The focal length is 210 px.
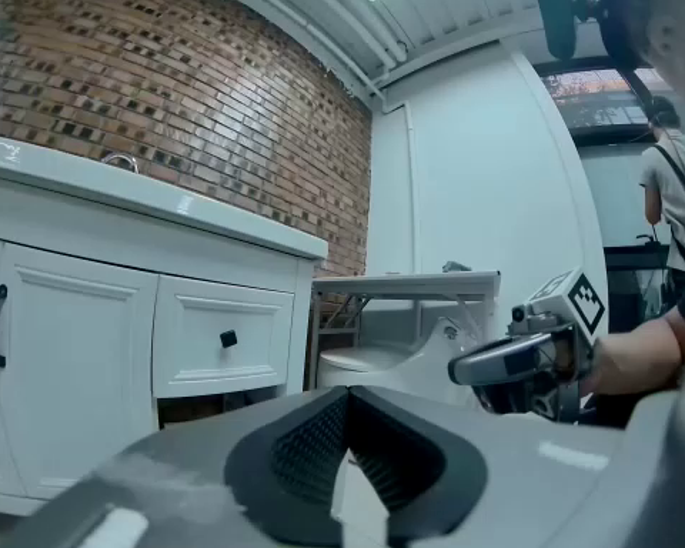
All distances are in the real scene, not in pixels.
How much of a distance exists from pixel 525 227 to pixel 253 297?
3.917 feet

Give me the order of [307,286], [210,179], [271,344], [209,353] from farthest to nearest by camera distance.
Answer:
[210,179]
[307,286]
[271,344]
[209,353]

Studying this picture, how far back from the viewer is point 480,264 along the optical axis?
38.58 inches

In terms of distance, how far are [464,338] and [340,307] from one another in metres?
0.581

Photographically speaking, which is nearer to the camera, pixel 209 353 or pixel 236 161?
pixel 209 353

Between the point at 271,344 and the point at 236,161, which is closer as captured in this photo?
the point at 271,344

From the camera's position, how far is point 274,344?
466 mm

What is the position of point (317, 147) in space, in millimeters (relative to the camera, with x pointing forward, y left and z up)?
(1162, 145, 749)

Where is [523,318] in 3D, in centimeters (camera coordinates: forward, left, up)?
(21.6, -21.9, -5.4)

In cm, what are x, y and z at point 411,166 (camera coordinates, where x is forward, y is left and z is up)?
(128.8, -45.3, 70.3)

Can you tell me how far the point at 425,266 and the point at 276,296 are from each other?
0.924m

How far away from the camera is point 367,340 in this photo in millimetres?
1267

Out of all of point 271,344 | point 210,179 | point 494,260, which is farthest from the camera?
point 494,260

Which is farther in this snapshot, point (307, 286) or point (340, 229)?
point (340, 229)

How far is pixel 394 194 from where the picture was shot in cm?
136.4

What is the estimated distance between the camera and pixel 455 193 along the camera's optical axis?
1.104 meters

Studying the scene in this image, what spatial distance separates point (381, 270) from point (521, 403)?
3.837 ft

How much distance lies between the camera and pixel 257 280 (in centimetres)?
44.6

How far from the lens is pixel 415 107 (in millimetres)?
1339

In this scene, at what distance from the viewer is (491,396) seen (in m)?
0.195

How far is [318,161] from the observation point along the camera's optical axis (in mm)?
1167

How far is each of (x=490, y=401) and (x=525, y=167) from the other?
1.261 metres

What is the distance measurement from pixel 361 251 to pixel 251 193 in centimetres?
78.7
